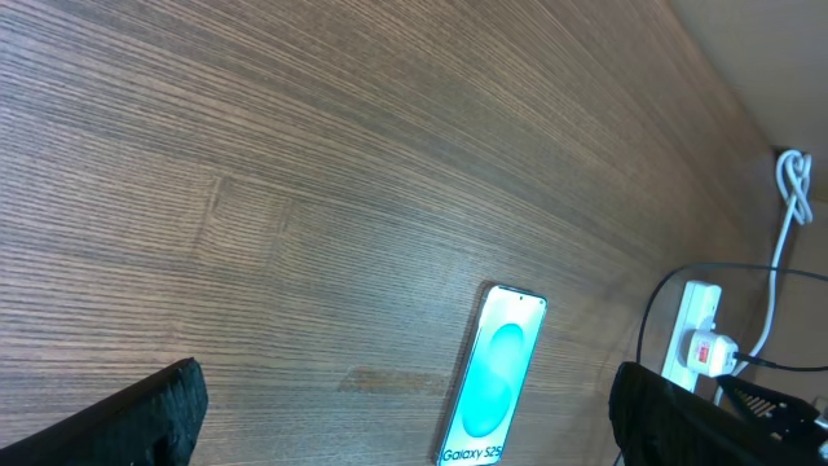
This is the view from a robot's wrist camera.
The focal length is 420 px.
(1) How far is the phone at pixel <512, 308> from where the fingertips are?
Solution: 242 mm
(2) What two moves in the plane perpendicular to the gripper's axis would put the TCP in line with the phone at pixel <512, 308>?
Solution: 76 mm right, then 121 mm down
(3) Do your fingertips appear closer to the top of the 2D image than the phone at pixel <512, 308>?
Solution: no
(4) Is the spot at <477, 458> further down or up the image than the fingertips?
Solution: down
